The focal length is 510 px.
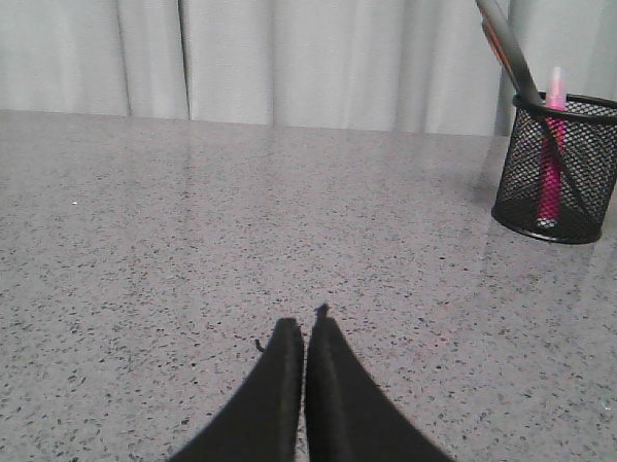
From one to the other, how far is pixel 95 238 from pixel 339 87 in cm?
39.5

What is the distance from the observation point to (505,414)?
0.732ft

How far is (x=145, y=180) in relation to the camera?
0.440m

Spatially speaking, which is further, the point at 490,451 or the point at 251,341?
the point at 251,341

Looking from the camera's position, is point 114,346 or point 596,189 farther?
point 596,189

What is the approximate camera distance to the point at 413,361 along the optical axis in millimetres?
249

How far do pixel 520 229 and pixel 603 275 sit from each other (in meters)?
0.067

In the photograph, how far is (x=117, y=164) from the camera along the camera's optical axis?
0.473 m

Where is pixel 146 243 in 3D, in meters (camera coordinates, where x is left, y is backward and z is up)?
(0.107, -0.339, -0.008)

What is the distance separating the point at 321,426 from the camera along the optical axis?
0.280 feet

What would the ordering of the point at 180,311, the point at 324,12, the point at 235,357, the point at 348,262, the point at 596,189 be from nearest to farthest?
the point at 235,357
the point at 180,311
the point at 348,262
the point at 596,189
the point at 324,12

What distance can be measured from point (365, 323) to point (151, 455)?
12.4 cm

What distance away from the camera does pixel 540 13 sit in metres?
0.615

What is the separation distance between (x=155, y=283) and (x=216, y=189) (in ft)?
0.495

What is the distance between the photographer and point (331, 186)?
0.456 m

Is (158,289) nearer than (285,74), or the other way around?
(158,289)

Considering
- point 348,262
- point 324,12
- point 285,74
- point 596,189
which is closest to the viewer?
point 348,262

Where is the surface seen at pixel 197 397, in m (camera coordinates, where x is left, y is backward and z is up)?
(0.047, -0.219, -0.070)

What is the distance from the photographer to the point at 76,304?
0.273 meters

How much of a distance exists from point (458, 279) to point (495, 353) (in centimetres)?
7.1

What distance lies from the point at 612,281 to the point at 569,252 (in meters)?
0.039

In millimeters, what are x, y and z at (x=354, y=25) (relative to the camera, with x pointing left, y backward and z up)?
(-55, -594, 244)

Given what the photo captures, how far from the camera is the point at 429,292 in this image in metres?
0.307
